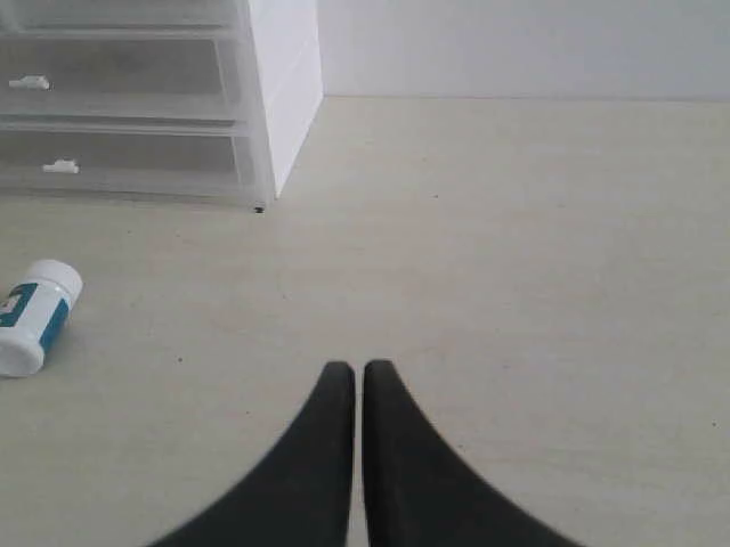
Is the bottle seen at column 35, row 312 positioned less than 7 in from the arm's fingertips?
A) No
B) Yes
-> A
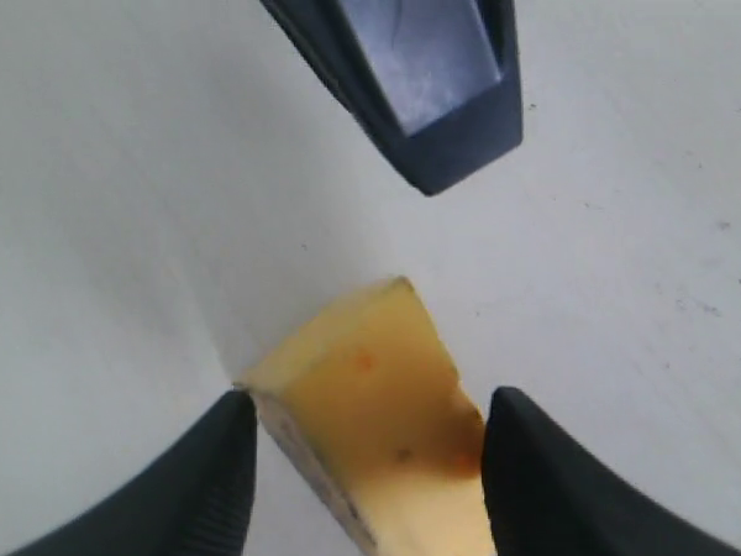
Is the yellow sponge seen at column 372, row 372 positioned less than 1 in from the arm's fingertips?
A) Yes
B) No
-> A
